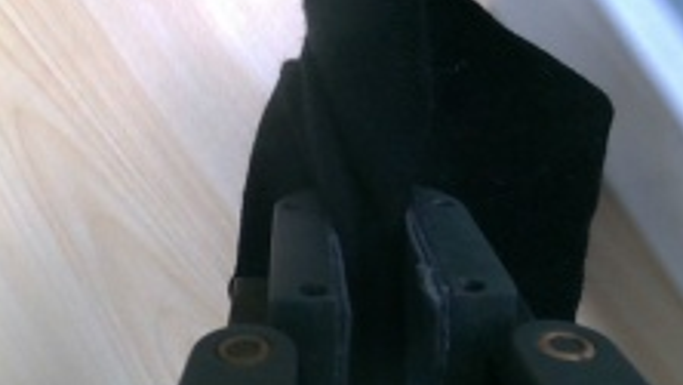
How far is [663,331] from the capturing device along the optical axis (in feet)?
0.696

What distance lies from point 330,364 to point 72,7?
7.27 inches

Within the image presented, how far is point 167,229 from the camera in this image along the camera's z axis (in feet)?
0.696

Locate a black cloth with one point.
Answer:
(429, 112)

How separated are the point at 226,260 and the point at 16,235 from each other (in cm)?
6.9

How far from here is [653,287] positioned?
0.699 ft

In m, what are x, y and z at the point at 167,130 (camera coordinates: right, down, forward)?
(-0.057, -0.020, 0.215)

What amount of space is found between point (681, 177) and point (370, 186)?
0.352 feet

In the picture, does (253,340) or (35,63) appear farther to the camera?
(35,63)

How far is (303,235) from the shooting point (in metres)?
0.092

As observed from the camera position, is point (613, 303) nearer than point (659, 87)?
No

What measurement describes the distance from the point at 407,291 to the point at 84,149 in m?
0.157

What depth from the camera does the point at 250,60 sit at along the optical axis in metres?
0.217

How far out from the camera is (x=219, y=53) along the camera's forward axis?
217 mm

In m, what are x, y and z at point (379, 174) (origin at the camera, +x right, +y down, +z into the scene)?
(0.005, -0.003, 0.098)

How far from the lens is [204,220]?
213mm

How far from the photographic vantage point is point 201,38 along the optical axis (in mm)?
217
